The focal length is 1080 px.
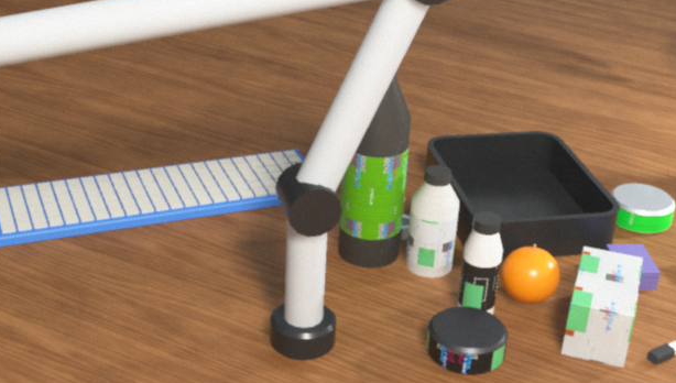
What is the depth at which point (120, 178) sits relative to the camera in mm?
1445

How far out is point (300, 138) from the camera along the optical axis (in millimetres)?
1619

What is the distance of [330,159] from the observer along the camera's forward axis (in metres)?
1.050

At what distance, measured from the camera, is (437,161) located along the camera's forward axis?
1.452 m

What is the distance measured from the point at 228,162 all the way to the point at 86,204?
21.6 cm

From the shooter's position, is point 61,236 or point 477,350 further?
point 61,236

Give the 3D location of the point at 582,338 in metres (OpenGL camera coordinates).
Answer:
(0.263, -0.158, -1.159)

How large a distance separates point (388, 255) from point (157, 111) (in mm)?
537

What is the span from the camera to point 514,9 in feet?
7.180

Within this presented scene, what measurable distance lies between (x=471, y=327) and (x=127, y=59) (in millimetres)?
939

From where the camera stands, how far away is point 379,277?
4.244 feet

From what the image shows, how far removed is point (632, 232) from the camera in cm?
141.8

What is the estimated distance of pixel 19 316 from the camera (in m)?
1.189

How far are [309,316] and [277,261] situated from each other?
0.193 meters

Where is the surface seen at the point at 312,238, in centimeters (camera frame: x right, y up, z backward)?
(-2.6, -4.7, -108.7)

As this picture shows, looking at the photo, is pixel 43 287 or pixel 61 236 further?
pixel 61 236

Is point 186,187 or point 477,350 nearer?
point 477,350
